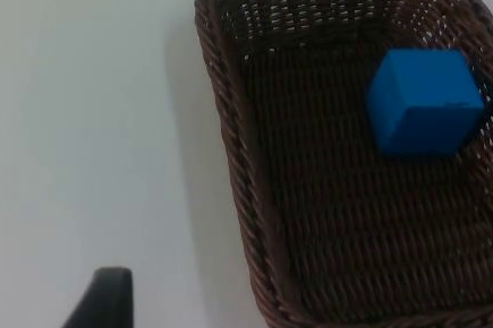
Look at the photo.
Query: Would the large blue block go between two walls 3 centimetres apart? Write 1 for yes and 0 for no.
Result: 0
